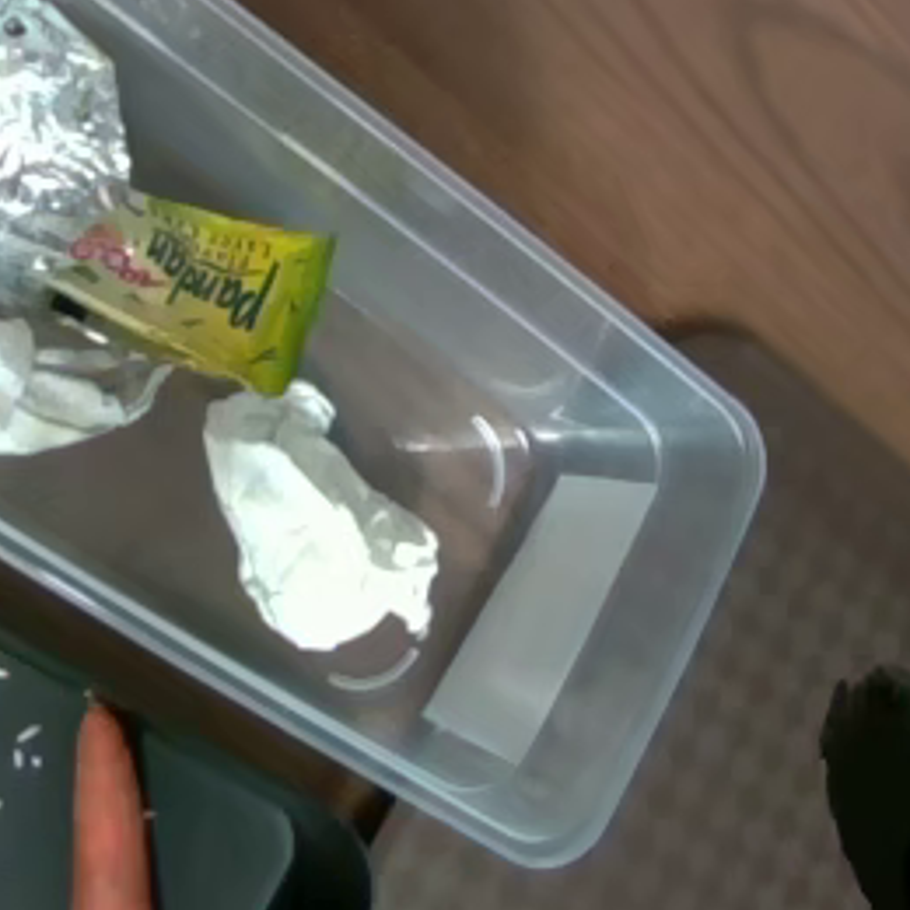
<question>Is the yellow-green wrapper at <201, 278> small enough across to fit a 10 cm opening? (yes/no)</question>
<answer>yes</answer>
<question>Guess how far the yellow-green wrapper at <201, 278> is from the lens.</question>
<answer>around 32.2 cm</answer>
